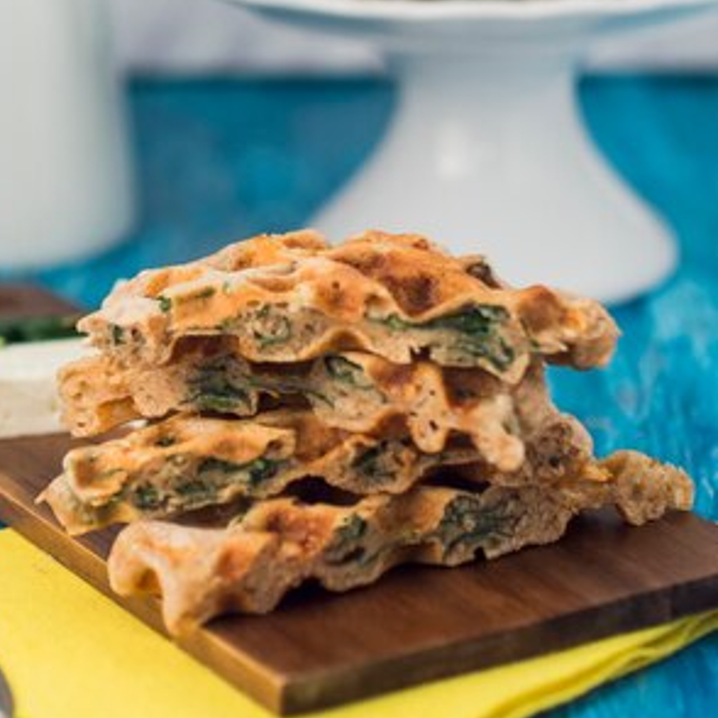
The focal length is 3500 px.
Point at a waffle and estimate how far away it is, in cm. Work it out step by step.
Position in the image: (374, 536)
Endpoints: (111, 580), (687, 482)
Apparent size = √((687 − 111)² + (580 − 482)²) = 584 px
Physical size ≈ 13.2 cm
Depth = focal length × physical size ÷ apparent size = 3500 × 13.2 ÷ 584 = 79.1 cm
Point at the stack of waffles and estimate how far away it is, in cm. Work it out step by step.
Position in the image: (333, 423)
Endpoints: (74, 433), (680, 472)
Apparent size = √((680 − 74)² + (472 − 433)²) = 607 px
Physical size ≈ 13.8 cm
Depth = focal length × physical size ÷ apparent size = 3500 × 13.8 ÷ 607 = 79.6 cm
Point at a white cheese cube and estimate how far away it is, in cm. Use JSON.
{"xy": [15, 387], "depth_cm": 89.3}
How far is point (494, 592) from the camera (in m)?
0.792
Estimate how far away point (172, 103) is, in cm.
134.8
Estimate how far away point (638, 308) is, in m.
1.062
